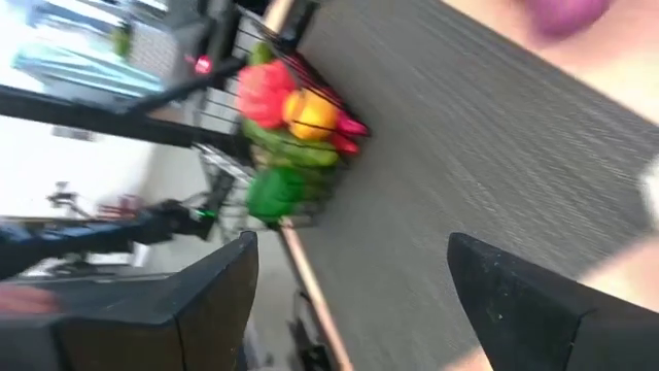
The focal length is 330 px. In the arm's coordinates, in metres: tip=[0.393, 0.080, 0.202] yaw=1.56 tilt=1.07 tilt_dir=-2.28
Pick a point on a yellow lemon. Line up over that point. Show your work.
Yellow lemon: pixel (310, 109)
Spot straight below the gripper: (587, 258)
Offset right in the picture ≈ -0.205 m
Offset up in the picture ≈ 0.167 m
Picture right, in the arm's axes = (cos(yaw), sin(yaw)) = (cos(1.56), sin(1.56)) = (0.011, 1.000)
Picture up, in the arm's axes = (-sin(yaw), cos(yaw)) = (-1.000, 0.011)
Move = offset right × picture right + offset up × picture up = -0.205 × (0.011, 1.000) + 0.167 × (-1.000, 0.011) = (-0.169, -0.203) m
Target = tip + move = (0.393, 0.080) + (-0.169, -0.203) = (0.224, -0.123) m
Distance to move = √((-0.169)² + (-0.203)²) = 0.264 m
Lined up already (within 0.02 m)? 0.264 ≥ 0.02, so no
